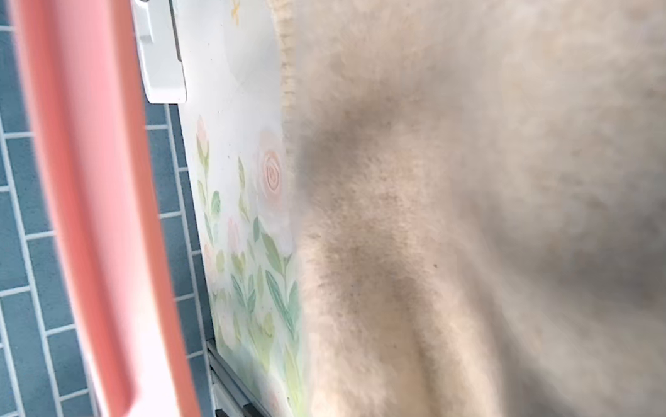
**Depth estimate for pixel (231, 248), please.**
Approx. 0.483 metres

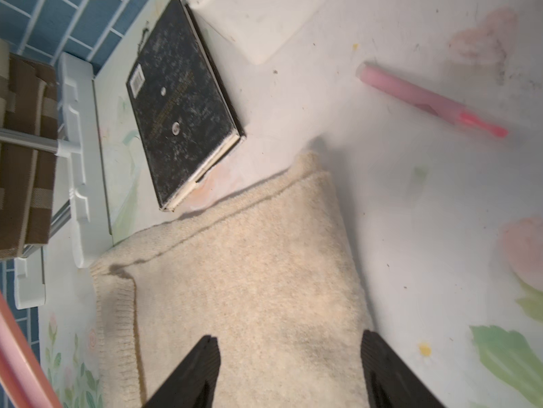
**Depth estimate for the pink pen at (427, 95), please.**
Approx. 0.159 metres

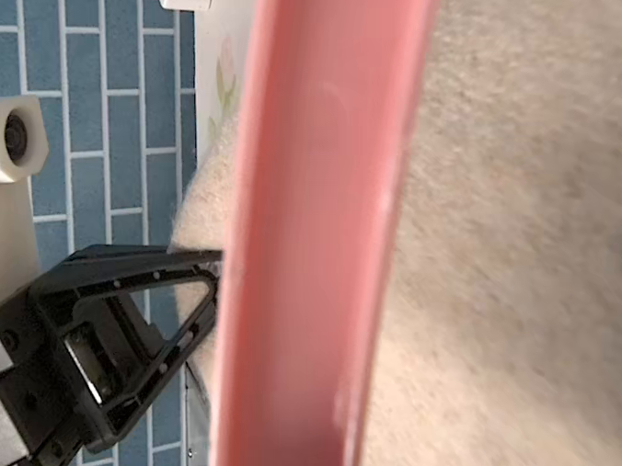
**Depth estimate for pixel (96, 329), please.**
Approx. 0.233 metres

